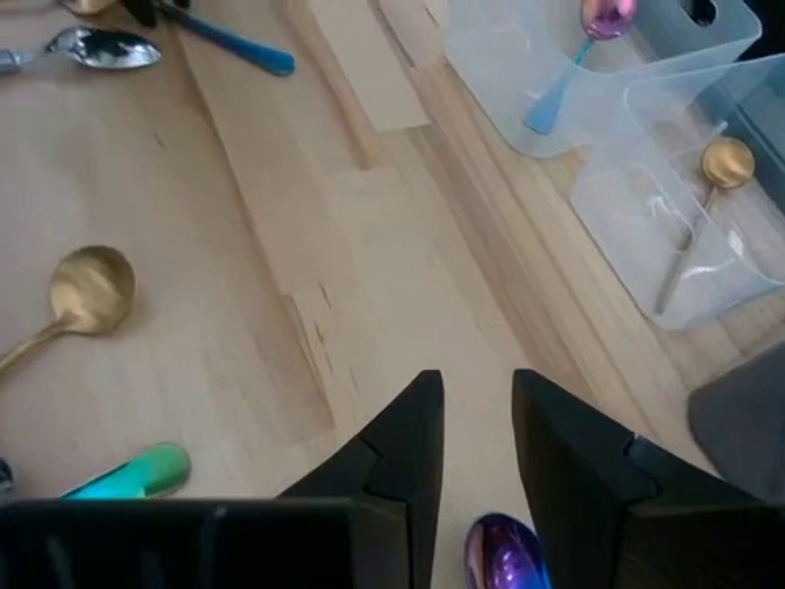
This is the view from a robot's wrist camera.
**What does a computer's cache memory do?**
It keeps frequently used data close to the processor so that it can be reached faster.

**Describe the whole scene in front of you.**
You are looking down at a light wooden surface with your black gripper jaws at the bottom of the view. Gold, silver and iridescent spoons are spread around, along with a green, shiny object at the lower left. At the upper right, two translucent plastic bins each hold a spoon.

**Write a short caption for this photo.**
A robot gripper hovers over a wooden surface scattered with colourful metal spoons and clear plastic bins.

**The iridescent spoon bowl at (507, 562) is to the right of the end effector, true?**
yes

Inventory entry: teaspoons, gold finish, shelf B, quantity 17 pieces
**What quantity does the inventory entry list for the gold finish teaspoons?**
The entry lists 17 pieces.

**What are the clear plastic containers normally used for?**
Storing and sorting small items

